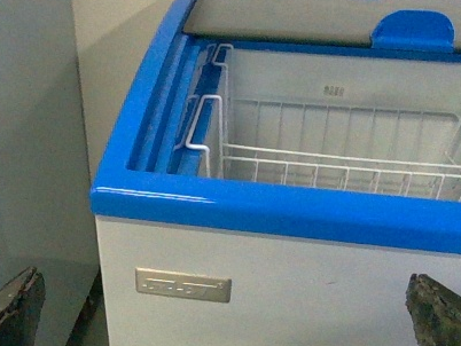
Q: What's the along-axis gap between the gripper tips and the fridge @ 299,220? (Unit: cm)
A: 16.1
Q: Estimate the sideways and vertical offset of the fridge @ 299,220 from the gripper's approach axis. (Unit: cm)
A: right 6.3, then down 8.9
